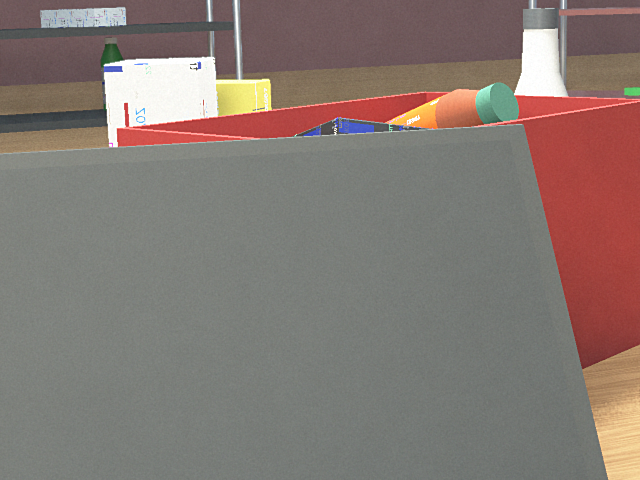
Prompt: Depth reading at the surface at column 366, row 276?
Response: I'd estimate 53.5 centimeters.

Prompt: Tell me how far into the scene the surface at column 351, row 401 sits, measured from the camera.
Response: The camera is 51.0 centimeters from the surface at column 351, row 401.

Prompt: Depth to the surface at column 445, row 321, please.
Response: 53.2 centimeters or so.

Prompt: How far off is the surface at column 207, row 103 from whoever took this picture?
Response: I'd say 93.1 centimeters.

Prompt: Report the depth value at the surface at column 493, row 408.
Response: It's about 51.9 centimeters away.

